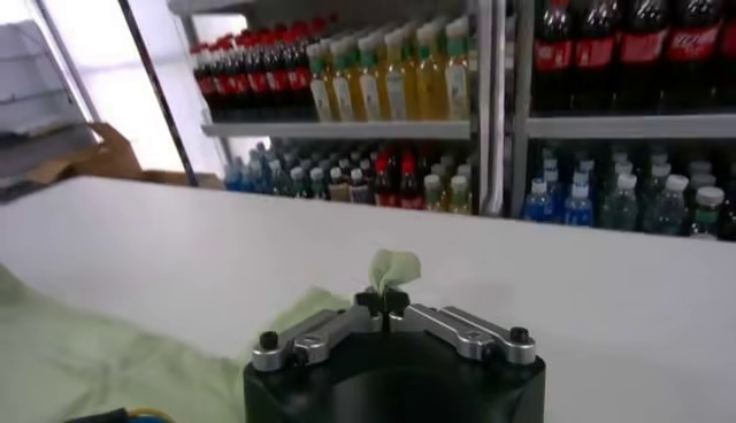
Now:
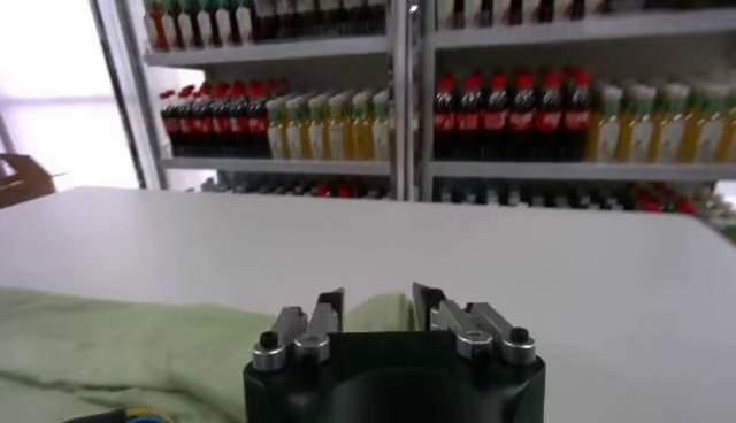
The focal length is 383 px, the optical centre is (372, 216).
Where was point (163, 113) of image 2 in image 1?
[196, 72]
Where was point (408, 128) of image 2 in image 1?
[497, 69]
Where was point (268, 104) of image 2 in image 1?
[309, 50]
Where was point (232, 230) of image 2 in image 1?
[199, 274]
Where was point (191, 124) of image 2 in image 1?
[226, 83]
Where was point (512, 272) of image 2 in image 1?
out of view
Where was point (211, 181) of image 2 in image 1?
[261, 146]
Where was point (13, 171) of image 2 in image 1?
[101, 139]
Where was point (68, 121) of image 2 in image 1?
[136, 85]
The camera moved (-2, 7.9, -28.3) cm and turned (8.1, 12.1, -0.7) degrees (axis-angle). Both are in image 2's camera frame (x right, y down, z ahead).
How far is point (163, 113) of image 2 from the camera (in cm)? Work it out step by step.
Match in image 1: (196, 72)
Lens distortion: small
With the camera's turn undone = (196, 72) rotated by (-8.1, -12.1, 0.7) degrees = (99, 114)
Parallax in x = 99 − 163 = -64 px
Pixels from centre = 99 − 372 = -273 px
Depth = (focal length × move right − pixels from centre × move ahead) / parallax = (383 × (-2) − (-273) × (-28.3)) / (-64) = (-766 − 7725.9) / (-64) = -8491.9 / (-64) = 132.7 cm
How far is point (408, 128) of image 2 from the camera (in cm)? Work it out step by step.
Match in image 1: (497, 69)
Lens distortion: small
With the camera's turn undone = (497, 69) rotated by (-8.1, -12.1, 0.7) degrees = (410, 134)
Parallax in y = 134 − 128 = 6 px, too small to triangulate
Depth ≈ 102.8 cm
